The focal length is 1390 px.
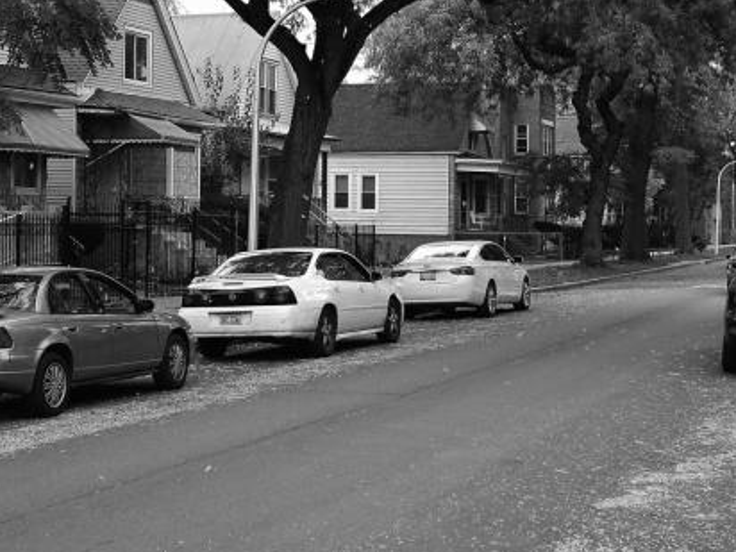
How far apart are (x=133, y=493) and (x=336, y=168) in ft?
161

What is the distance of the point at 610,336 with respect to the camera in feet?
70.7

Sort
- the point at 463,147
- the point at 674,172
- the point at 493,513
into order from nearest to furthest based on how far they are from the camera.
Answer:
the point at 493,513
the point at 463,147
the point at 674,172

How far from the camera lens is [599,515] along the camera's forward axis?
8.67 meters

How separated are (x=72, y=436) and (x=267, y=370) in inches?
221

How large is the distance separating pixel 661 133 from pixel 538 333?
34.7m

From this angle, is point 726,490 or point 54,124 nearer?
point 726,490

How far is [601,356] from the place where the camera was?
1847 centimetres

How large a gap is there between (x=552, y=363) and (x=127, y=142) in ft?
68.3

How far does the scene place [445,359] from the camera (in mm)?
18165

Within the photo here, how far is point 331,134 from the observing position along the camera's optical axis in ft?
185

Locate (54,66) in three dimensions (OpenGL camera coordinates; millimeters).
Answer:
(-4335, 2884, -18965)

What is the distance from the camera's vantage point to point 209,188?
42.9 m

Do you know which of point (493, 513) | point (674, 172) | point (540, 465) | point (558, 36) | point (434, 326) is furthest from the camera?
point (674, 172)

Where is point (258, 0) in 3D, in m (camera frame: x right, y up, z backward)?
(-2.12, 5.30, -26.47)

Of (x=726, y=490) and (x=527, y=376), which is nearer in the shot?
(x=726, y=490)

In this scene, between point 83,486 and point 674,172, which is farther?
point 674,172

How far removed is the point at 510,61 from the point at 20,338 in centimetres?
3335

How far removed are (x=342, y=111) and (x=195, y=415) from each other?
47.1 meters

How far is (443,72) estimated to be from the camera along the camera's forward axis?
43.7 metres

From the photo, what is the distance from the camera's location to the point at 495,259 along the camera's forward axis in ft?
90.4

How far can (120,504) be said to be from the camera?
876 centimetres

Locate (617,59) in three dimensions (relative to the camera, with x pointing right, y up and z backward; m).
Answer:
(6.74, 5.85, -37.51)
